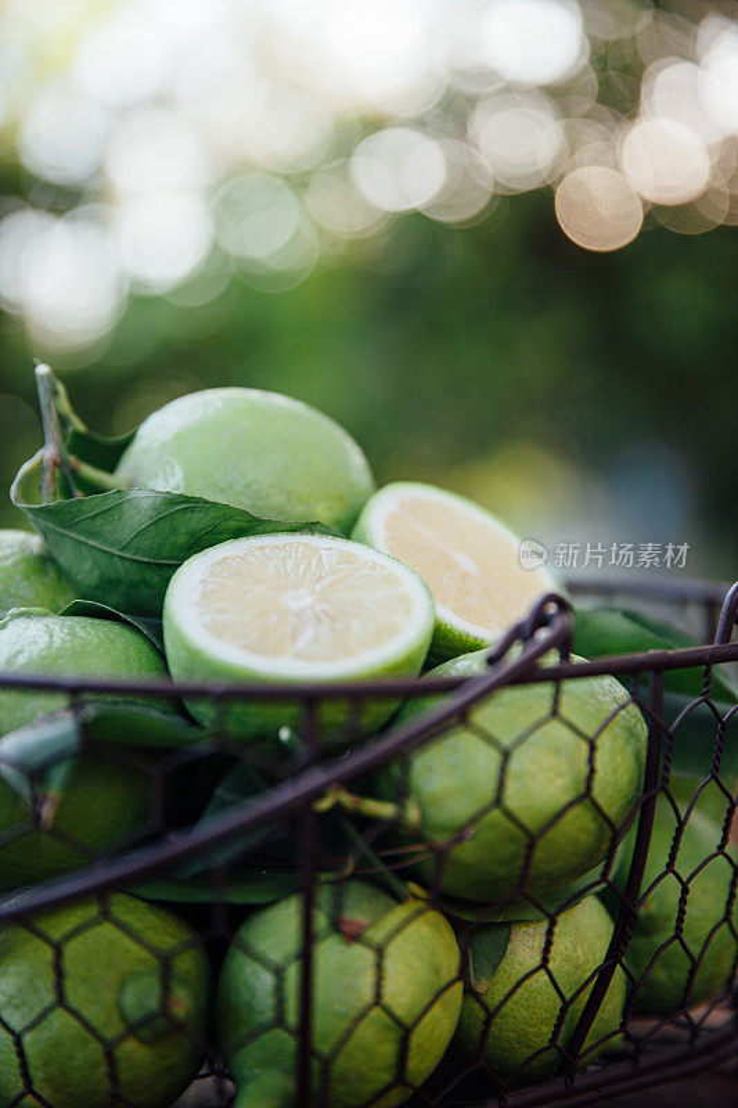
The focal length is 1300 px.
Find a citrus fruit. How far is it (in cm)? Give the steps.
Location: (294, 623)
Opposite edges: (164, 626), (432, 618)
Size in pixels = √((432 - 164)² + (626 - 618)²) = 268 px
Physical size ≈ 5.5 cm
Depth = focal length × physical size / size in pixels = 1300 × 5.5 / 268 = 26.7 cm
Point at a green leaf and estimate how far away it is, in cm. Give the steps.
Location: (133, 538)
Opposite edges: (31, 524), (335, 532)
Size in pixels = √((335 - 31)² + (532 - 524)²) = 304 px
Physical size ≈ 7.1 cm
Depth = focal length × physical size / size in pixels = 1300 × 7.1 / 304 = 30.4 cm
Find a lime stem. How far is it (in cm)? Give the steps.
Location: (50, 435)
Opposite edges: (45, 364), (56, 499)
Size in pixels = √((56 - 45)² + (499 - 364)²) = 135 px
Physical size ≈ 3.5 cm
Depth = focal length × physical size / size in pixels = 1300 × 3.5 / 135 = 33.7 cm
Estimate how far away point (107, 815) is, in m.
0.263
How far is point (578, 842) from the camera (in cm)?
26.1
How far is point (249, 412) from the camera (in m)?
0.344
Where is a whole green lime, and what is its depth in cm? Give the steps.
Location: (519, 784)
Opposite edges: (406, 856), (641, 718)
Size in pixels = √((641 - 406)² + (856 - 718)²) = 273 px
Physical size ≈ 5.4 cm
Depth = focal length × physical size / size in pixels = 1300 × 5.4 / 273 = 25.7 cm
